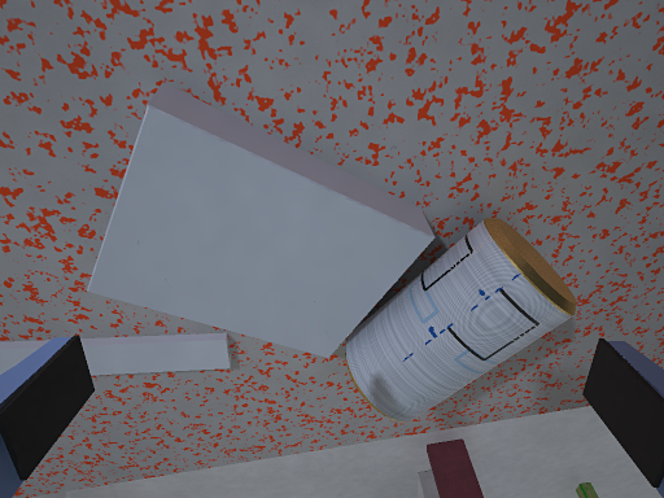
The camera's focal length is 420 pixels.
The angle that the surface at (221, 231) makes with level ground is 0 deg.
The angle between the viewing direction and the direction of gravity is 39 deg.
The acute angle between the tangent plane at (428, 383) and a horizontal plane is 15 deg.
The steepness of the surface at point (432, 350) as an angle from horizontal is 40 deg.
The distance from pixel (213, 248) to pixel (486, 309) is 0.14 meters.
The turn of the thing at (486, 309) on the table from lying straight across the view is 51 deg.
